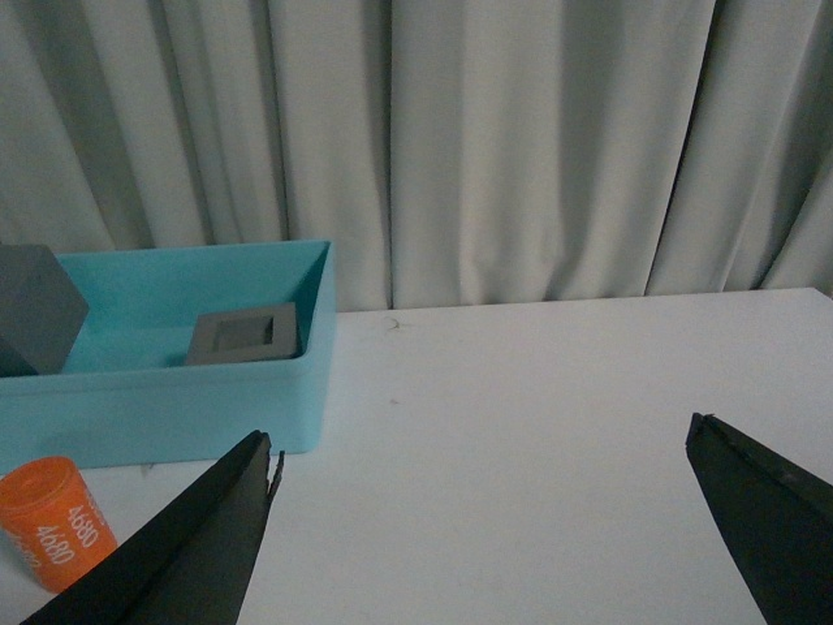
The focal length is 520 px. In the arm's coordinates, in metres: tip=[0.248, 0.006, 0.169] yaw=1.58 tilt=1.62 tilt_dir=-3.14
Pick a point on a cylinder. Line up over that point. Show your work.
Cylinder: pixel (51, 522)
Spot straight below the gripper: below the picture
Offset right in the picture ≈ -0.237 m
Offset up in the picture ≈ 0.141 m
Picture right, in the arm's axes = (cos(yaw), sin(yaw)) = (cos(1.58), sin(1.58)) = (-0.009, 1.000)
Picture up, in the arm's axes = (-sin(yaw), cos(yaw)) = (-1.000, -0.009)
Move = offset right × picture right + offset up × picture up = -0.237 × (-0.009, 1.000) + 0.141 × (-1.000, -0.009) = (-0.139, -0.238) m
New position = tip + move = (0.248, 0.006) + (-0.139, -0.238) = (0.109, -0.232) m
Length of the move = √((-0.139)² + (-0.238)²) = 0.276 m
Lined up before moving (within 0.02 m)? 0.276 ≥ 0.02, so no
